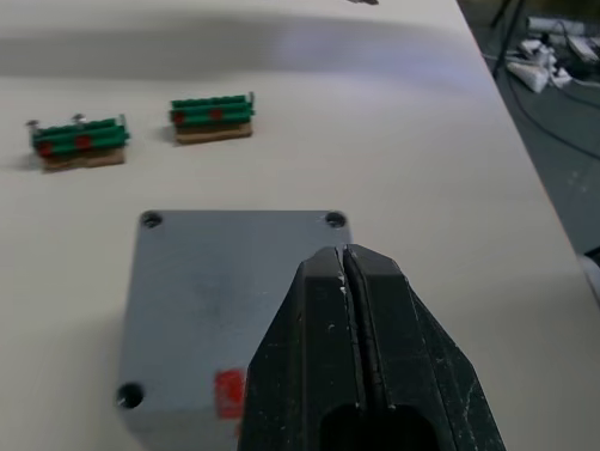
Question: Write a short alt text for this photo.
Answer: A dark gripper hovers over a flat grey square object with a red mark, with two small green-and-tan blocks nearby on a pale surface.

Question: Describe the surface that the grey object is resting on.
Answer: A smooth, off-white tabletop

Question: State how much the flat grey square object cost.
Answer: I can't tell its price from the photo.

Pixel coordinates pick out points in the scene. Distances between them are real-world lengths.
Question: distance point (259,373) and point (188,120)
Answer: 20.7 cm

